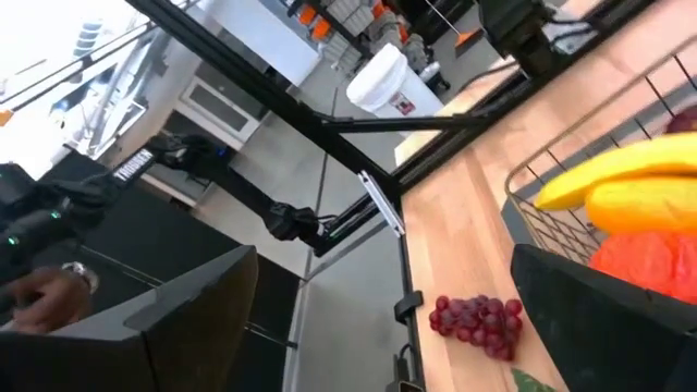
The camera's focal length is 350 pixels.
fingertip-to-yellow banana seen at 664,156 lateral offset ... Right 24.8 cm.
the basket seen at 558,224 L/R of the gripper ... Right.
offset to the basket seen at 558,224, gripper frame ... Right 25.5 cm, down 13.4 cm, forward 31.2 cm.
